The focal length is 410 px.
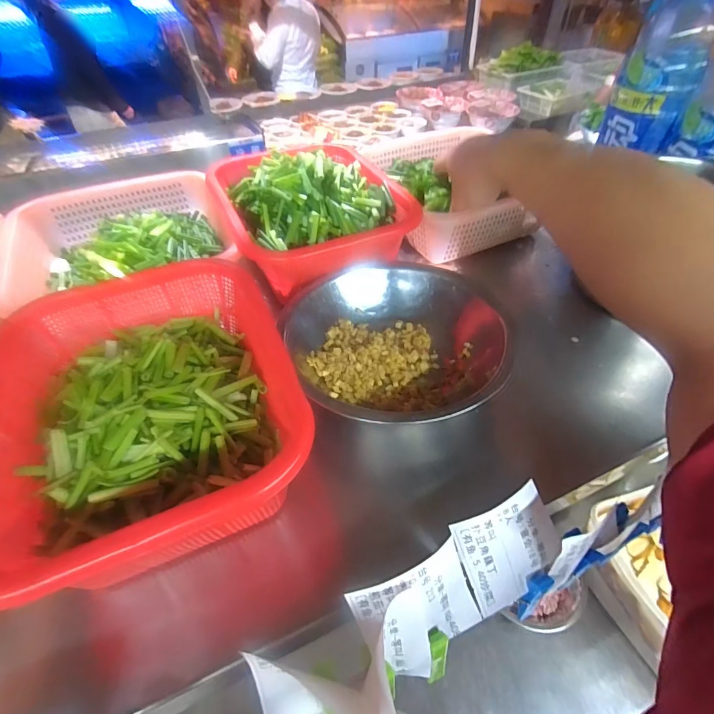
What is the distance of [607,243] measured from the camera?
263 mm

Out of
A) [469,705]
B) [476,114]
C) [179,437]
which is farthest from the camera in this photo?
[476,114]

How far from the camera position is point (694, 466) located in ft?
0.647

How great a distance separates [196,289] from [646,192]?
0.352 metres

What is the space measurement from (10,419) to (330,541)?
225 millimetres

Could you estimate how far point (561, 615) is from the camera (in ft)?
2.159

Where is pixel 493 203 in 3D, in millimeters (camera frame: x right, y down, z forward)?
(139, -157, 415)

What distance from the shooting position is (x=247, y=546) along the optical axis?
26.0 cm

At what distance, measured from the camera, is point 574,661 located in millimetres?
639

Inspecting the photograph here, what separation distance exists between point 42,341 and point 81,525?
16.1cm

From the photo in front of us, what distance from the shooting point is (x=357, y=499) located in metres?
0.327

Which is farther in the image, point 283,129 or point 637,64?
point 283,129

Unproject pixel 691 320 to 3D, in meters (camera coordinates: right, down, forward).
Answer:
(0.180, -0.020, 0.219)

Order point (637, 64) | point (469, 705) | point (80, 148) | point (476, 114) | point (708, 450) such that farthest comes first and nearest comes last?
point (476, 114)
point (80, 148)
point (469, 705)
point (637, 64)
point (708, 450)

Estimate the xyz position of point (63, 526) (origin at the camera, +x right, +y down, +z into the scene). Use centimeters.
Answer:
(-16.0, 9.2, 22.1)

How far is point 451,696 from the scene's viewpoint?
60.7 cm

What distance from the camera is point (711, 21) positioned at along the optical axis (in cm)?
40.1

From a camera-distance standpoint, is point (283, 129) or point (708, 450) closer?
point (708, 450)

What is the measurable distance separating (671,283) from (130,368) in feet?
1.134

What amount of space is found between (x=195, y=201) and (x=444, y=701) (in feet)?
2.557

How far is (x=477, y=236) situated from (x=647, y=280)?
0.760ft

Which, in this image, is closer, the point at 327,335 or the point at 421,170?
the point at 327,335

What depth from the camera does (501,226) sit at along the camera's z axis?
45.3 centimetres
